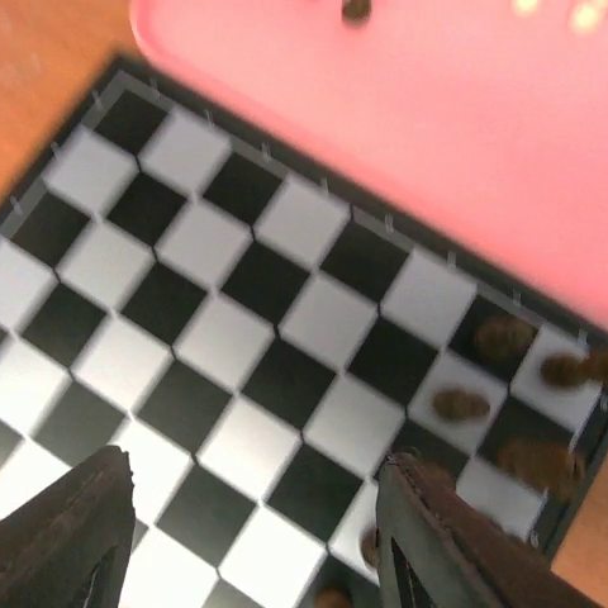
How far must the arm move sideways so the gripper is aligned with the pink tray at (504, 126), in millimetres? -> Estimate: 120 mm to the right.
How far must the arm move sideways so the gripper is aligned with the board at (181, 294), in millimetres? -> Estimate: 35 mm to the left.
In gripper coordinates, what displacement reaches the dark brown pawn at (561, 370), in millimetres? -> It's 122 mm to the right, 39 mm down and 99 mm forward in the gripper's frame.
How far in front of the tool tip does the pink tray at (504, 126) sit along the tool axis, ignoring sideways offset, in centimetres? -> That'd be 18.9 cm.
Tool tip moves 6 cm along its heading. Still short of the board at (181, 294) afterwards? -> yes
